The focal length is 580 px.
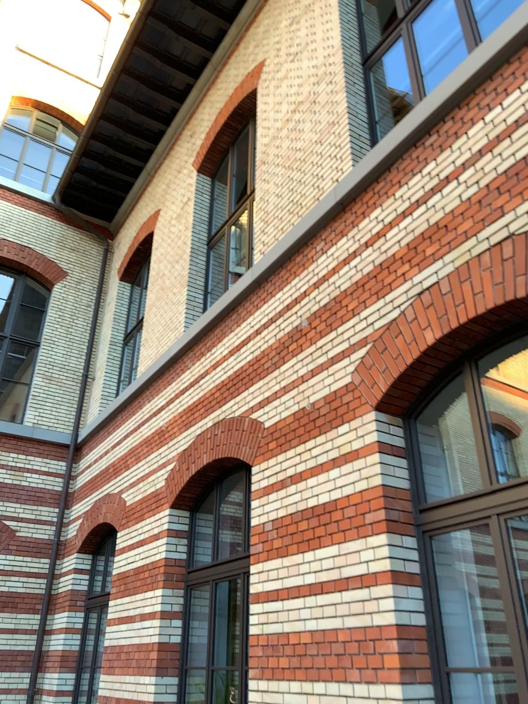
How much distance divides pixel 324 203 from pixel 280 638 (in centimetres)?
336

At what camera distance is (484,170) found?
3.61 m

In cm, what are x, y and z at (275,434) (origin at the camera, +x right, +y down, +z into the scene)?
(10, 75, 486)

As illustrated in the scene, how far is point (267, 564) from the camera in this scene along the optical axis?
4.45m

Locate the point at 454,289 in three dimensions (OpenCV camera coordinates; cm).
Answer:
(117, -34, 358)

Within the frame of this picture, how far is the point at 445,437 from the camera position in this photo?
4.08 meters

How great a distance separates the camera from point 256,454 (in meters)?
4.96

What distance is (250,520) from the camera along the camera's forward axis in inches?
188

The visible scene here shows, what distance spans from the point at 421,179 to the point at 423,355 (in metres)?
1.33

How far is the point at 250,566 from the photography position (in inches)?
181

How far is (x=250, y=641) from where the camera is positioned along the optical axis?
4387 millimetres

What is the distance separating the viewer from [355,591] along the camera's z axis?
357cm

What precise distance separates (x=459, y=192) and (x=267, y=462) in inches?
100

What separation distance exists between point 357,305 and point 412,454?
1207mm

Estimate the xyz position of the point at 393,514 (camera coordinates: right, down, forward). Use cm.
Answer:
(80, 105, 359)

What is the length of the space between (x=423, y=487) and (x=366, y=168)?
8.03 ft

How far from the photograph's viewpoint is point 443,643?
11.1ft

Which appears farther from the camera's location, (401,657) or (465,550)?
(465,550)

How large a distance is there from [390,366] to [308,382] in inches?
37.3
